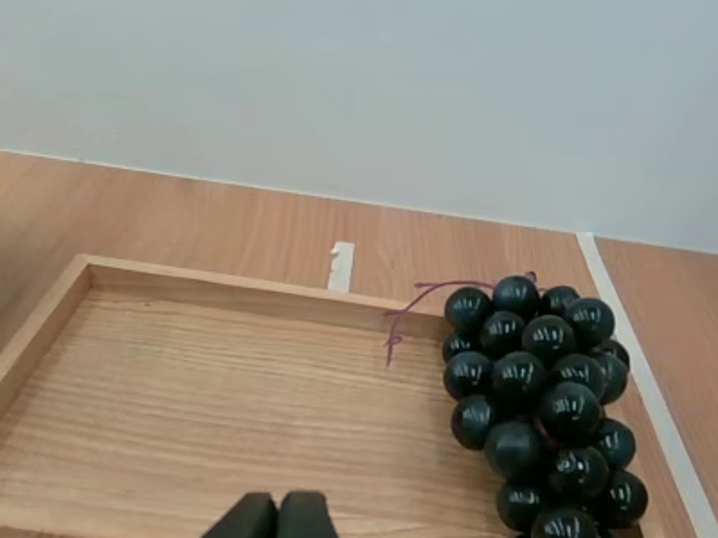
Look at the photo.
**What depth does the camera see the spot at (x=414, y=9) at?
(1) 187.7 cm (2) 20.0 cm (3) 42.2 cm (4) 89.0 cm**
3

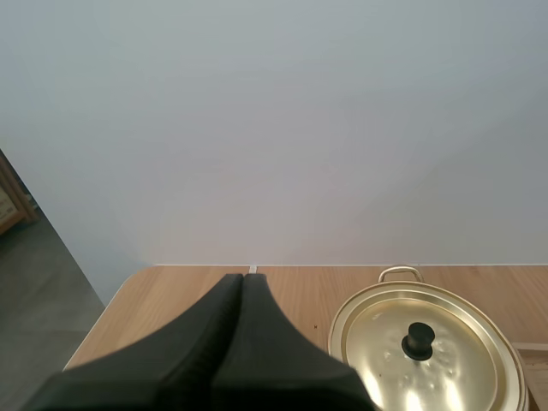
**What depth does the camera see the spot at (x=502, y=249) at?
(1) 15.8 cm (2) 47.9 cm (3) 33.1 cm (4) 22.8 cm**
2

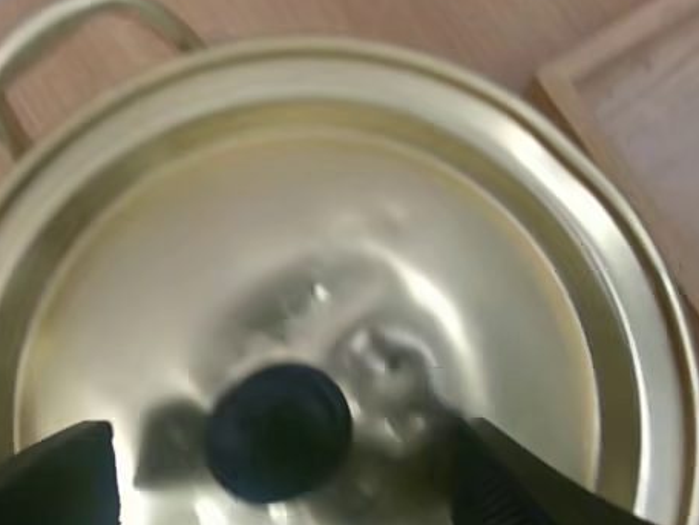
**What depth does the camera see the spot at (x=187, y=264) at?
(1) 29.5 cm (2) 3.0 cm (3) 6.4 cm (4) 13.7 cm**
4

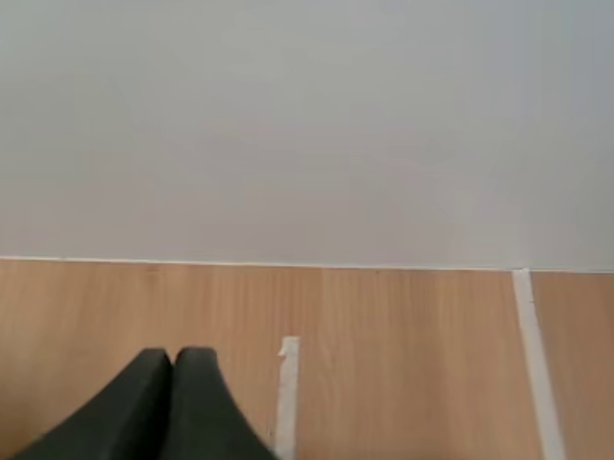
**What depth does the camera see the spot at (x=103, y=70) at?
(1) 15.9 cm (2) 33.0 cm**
2

